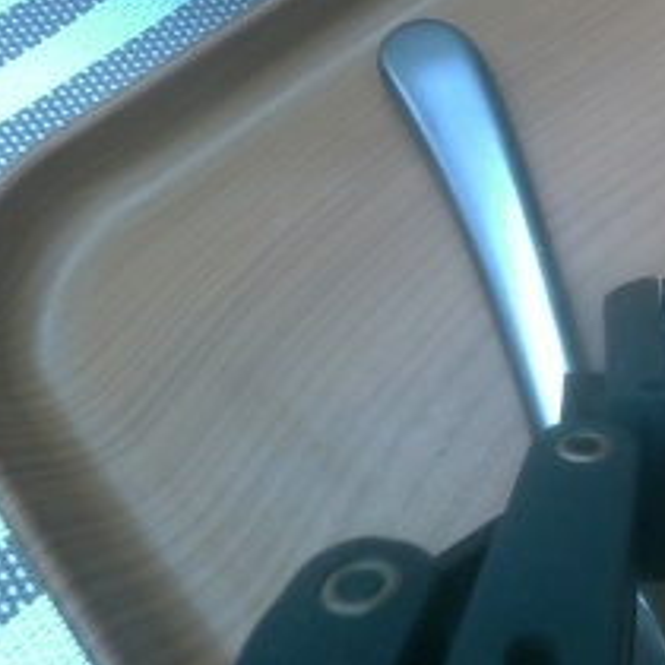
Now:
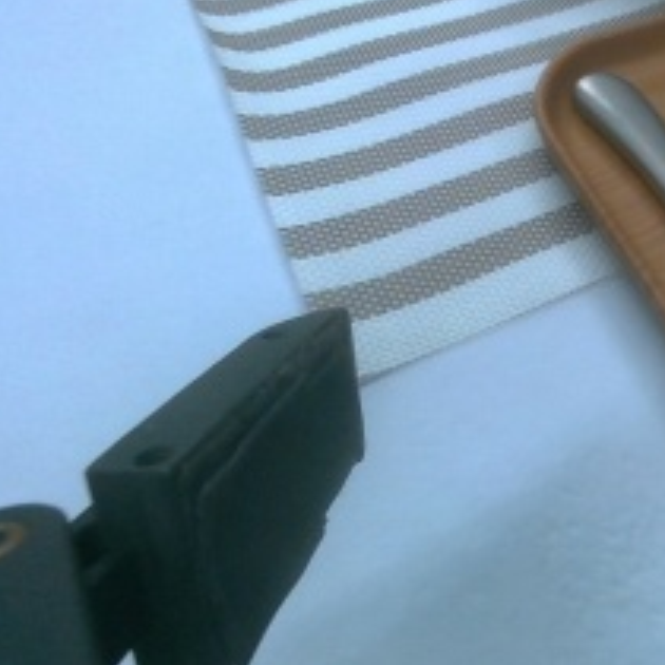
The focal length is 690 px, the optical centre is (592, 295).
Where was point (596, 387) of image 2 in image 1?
out of view
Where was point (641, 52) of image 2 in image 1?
[153, 135]
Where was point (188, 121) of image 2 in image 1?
out of view
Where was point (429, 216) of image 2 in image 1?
out of view
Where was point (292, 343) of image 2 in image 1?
on the gripper
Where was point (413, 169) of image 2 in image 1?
out of view
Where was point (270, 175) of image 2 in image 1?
out of view
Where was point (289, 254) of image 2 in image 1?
out of view
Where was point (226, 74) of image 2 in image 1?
out of view
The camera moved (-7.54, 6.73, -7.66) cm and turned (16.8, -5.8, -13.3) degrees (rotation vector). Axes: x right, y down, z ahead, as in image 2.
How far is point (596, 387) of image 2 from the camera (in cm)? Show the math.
Match in image 1: out of view, so can't triangulate
Estimated depth ≈ 15.5 cm
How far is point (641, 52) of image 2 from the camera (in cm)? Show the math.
Match in image 1: (153, 135)
Lens distortion: small
Without the rotation = (153, 135) rotated by (-16.8, 5.8, 13.3) degrees = (282, 262)
Shift in x = 282 − 641 = -359 px
Pixels from centre = 282 − 592 = -310 px
Depth = (focal length × move right − pixels from centre × move ahead) / shift = (690 × (-7.54) − (-310) × (-7.66)) / (-359) = (-5202.6 − 2374.6) / (-359) = -7577.2 / (-359) = 21.1 cm
